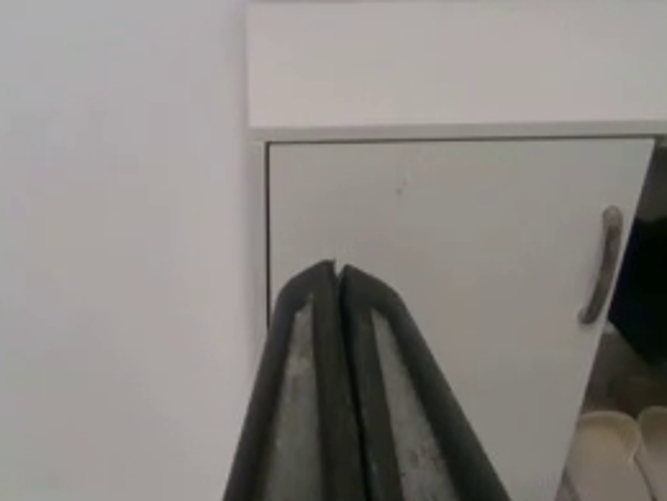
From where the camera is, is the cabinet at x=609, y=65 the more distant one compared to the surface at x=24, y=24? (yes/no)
No
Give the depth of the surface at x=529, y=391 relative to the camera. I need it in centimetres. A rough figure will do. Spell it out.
Fifty-seven centimetres
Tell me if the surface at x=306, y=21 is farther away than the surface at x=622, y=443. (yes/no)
No
